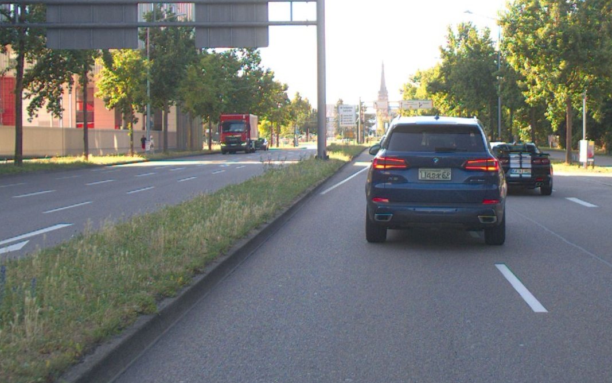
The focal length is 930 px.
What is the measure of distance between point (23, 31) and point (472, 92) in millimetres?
39705

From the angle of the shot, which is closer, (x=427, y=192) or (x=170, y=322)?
(x=170, y=322)

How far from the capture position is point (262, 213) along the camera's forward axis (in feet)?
48.6

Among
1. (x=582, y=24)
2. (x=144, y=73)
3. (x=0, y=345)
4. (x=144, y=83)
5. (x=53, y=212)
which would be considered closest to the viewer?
(x=0, y=345)

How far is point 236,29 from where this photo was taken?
136ft

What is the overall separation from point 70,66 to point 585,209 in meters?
38.9

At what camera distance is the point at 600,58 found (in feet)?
130

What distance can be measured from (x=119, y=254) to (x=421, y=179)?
4072 millimetres

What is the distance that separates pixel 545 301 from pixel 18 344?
188 inches

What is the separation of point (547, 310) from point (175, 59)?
66157mm

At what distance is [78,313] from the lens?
6.70m

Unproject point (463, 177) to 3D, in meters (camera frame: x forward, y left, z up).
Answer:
(11.72, -2.01, 0.17)

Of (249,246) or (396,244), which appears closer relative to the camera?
(249,246)

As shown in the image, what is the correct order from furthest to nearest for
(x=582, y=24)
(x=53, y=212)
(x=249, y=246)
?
(x=582, y=24) → (x=53, y=212) → (x=249, y=246)

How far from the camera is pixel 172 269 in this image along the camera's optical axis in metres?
8.76

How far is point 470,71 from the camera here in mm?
69605

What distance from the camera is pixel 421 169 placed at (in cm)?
1177

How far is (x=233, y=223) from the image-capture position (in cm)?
1294

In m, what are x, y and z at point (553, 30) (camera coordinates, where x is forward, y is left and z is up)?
(40.05, -10.99, 6.79)

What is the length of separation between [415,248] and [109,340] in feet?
22.7

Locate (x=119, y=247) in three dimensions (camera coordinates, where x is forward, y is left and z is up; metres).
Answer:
(9.90, 1.91, -0.54)

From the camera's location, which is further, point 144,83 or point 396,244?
point 144,83

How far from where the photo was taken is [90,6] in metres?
42.0
